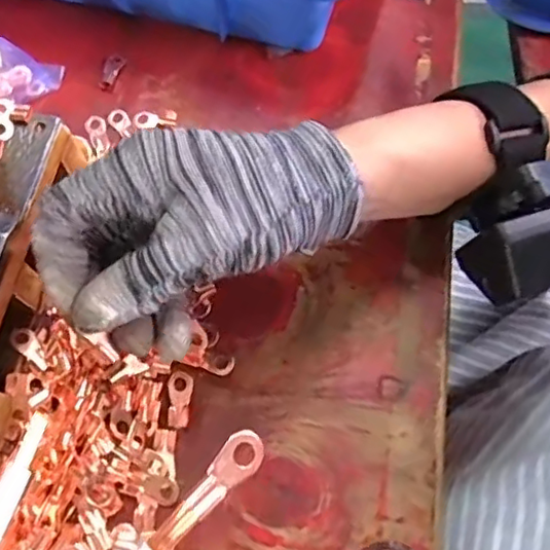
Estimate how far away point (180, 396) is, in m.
0.291
